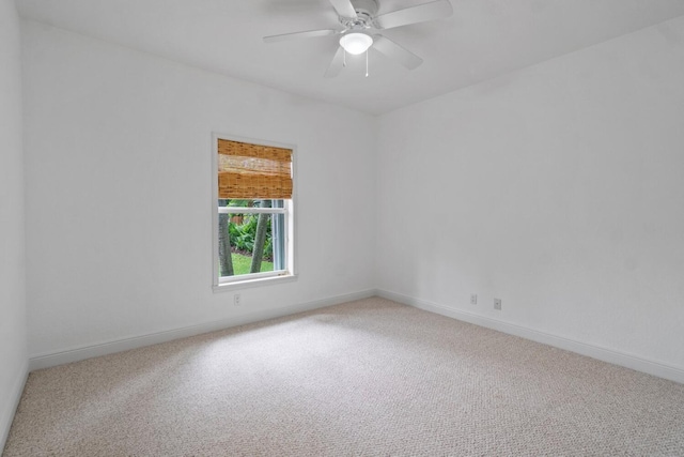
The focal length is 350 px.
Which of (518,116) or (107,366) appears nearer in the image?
(107,366)

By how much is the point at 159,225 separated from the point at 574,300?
379 centimetres

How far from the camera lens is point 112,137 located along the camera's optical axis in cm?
293

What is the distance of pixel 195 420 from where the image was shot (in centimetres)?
205

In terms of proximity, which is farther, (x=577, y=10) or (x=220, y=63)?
(x=220, y=63)

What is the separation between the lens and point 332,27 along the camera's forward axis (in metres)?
2.67

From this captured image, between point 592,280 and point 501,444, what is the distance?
186cm

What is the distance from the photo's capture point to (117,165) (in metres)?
2.96

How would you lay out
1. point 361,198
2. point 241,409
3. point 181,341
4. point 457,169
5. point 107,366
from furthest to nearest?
point 361,198, point 457,169, point 181,341, point 107,366, point 241,409

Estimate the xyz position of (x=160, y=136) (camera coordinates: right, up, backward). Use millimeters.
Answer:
(-1654, 839, -3178)

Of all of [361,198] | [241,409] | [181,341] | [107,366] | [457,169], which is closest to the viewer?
[241,409]

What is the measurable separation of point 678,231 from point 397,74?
265 centimetres

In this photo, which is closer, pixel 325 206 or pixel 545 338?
pixel 545 338

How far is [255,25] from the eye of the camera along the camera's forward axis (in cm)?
260

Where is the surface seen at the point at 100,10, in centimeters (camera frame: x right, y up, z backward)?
(-169, 153, -244)

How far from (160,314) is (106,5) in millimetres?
2468

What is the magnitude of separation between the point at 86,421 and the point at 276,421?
1112mm

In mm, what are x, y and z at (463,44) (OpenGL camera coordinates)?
(1002, 1518, -2875)

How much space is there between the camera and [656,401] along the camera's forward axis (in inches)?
89.1

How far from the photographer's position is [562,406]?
7.22 feet

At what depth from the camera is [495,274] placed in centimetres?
366

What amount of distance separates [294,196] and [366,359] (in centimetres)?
208

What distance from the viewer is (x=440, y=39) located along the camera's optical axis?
9.16ft
